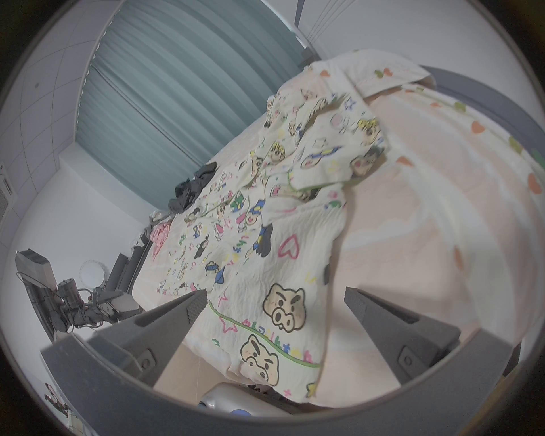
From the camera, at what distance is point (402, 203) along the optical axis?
105 mm

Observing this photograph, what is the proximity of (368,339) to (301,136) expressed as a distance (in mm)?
299

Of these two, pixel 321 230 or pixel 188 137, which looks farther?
pixel 188 137

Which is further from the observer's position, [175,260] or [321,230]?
[175,260]

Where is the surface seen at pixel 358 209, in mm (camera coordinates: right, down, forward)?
(85, -8, 132)

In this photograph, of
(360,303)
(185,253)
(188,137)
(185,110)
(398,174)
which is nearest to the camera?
(360,303)

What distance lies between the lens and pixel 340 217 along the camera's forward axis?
0.404 ft

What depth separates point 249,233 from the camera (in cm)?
19.8

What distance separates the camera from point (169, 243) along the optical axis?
59.2 centimetres

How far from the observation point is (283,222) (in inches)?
5.25

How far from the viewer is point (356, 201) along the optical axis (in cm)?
13.9

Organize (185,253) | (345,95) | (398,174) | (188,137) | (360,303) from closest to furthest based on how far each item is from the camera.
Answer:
(360,303)
(398,174)
(345,95)
(185,253)
(188,137)

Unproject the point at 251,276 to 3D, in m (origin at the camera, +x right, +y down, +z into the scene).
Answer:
(-0.021, 0.058, 0.140)

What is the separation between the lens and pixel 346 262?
0.114 metres

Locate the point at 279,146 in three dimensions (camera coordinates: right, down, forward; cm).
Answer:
(1.5, -14.7, 28.5)

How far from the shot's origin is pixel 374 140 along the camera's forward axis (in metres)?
0.144

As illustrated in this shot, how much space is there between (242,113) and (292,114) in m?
1.377

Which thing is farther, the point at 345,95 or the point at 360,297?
the point at 345,95

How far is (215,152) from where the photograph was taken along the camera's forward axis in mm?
1619

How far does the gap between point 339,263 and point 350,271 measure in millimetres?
13

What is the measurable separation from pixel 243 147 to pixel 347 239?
67.4 centimetres

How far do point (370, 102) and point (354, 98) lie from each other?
0.341ft

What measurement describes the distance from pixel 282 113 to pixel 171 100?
5.584 feet
